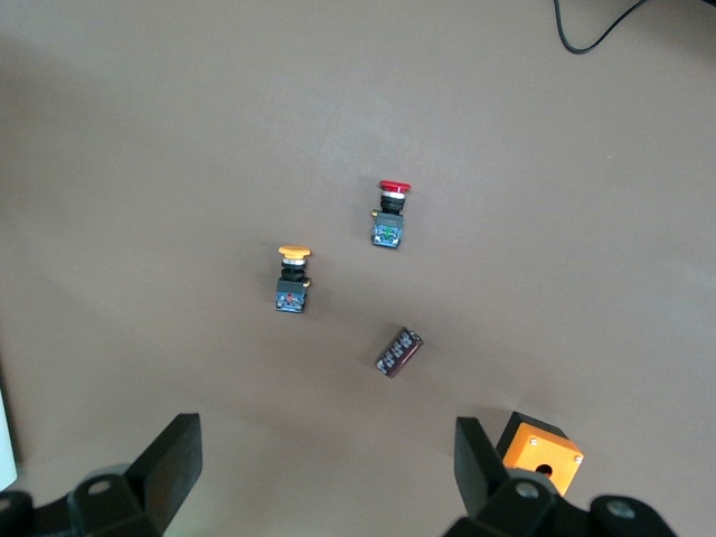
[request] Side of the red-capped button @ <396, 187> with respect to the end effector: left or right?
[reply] right
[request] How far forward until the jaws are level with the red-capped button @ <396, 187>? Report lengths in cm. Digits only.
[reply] 36.2
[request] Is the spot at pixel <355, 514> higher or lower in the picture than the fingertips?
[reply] lower
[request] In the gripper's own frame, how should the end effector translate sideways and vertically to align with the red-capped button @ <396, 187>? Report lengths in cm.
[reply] 5.6 to the right; 11.6 up
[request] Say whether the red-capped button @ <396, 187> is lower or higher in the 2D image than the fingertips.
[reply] higher
